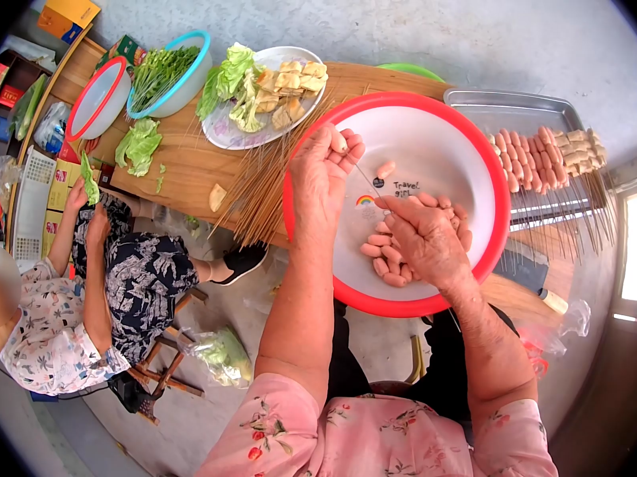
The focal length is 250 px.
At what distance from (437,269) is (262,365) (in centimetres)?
22.5

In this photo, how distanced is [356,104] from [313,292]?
0.314 meters

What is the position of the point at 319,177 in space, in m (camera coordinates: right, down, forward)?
(0.001, -0.069, 0.273)

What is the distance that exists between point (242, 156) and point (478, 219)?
0.526 meters

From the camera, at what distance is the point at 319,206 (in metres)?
0.273

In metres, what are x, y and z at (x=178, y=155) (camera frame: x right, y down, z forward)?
(-0.411, -0.242, 0.602)

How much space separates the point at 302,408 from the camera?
215mm

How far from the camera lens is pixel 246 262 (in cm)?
80.6

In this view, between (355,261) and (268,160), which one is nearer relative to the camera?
(355,261)

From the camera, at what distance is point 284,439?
0.554ft

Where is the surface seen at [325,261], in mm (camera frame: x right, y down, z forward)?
(8, 26, 281)

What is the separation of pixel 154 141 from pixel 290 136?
49.5cm

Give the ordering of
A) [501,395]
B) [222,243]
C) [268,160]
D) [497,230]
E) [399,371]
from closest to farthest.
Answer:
1. [501,395]
2. [497,230]
3. [268,160]
4. [399,371]
5. [222,243]

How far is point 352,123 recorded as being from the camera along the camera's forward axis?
0.484m

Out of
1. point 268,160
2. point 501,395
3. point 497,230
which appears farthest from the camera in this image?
point 268,160

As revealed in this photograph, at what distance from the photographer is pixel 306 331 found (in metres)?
0.263

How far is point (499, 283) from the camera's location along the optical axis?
390 mm

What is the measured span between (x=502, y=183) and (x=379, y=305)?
0.915 ft

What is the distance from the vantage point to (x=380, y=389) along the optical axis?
1.442 feet

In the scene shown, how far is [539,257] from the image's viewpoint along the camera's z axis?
360 millimetres

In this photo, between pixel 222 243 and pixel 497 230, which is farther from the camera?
pixel 222 243

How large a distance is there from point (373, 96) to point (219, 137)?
15.71 inches
